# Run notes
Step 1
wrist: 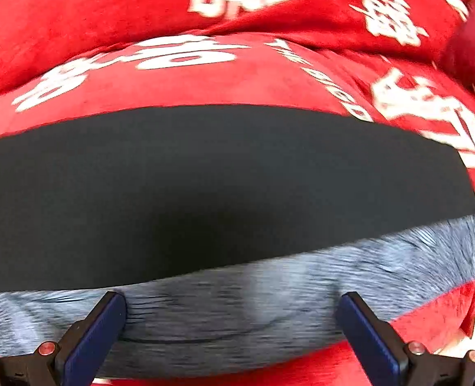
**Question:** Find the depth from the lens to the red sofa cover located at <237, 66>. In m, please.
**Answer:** 0.285 metres

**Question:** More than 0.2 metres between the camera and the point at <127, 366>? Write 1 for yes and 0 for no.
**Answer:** 0

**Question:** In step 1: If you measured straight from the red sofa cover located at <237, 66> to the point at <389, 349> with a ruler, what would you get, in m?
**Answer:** 0.310 metres

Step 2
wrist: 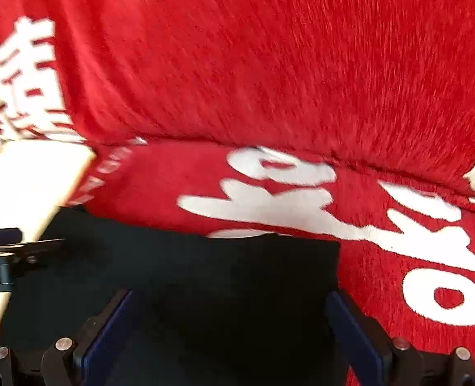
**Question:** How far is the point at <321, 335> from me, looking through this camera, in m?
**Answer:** 0.113 metres

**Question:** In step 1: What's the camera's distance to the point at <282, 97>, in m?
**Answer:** 0.236 metres

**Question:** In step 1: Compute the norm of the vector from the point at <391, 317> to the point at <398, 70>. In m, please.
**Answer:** 0.426 metres

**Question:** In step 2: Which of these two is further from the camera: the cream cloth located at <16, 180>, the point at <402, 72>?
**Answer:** The cream cloth located at <16, 180>

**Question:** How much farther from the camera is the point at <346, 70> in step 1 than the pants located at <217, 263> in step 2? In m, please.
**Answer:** 0.209 metres

